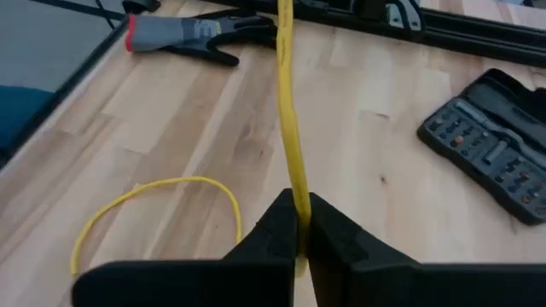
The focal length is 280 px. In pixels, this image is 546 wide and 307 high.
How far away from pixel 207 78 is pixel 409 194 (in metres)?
0.293

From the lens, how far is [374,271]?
1.92 inches

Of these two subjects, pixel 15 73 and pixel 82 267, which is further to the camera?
pixel 15 73

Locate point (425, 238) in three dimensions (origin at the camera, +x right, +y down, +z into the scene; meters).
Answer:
(0.152, 0.084, 0.277)

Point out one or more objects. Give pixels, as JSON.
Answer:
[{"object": "yellow cord", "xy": [296, 200]}]

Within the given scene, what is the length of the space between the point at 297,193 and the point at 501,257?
298mm

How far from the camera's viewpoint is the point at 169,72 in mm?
380

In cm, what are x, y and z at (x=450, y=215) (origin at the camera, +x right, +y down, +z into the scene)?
(18.7, 6.4, 29.2)

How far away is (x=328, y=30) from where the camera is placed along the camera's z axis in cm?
44.9

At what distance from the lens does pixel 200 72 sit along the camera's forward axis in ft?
1.259

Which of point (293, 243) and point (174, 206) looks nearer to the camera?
point (293, 243)

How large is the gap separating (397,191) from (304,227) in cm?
24.7

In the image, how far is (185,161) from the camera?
1.013 feet

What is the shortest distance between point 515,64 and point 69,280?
0.639 meters

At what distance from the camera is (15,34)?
1537mm

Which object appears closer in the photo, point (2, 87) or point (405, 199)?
point (405, 199)

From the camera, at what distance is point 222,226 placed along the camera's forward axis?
0.273 m

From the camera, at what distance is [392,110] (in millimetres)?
365
